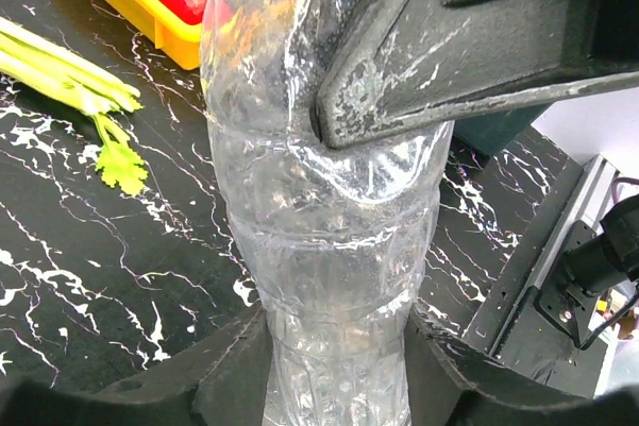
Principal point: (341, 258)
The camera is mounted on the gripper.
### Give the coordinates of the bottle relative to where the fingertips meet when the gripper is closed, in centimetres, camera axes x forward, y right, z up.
(-5.1, 0.0, 2.7)

